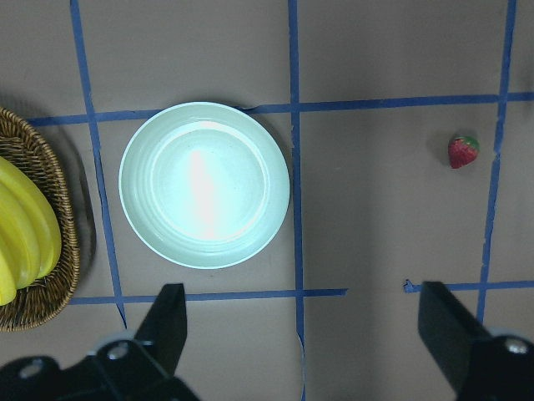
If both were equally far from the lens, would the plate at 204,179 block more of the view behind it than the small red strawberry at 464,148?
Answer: yes
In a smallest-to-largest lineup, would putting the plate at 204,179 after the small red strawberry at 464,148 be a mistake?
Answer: no
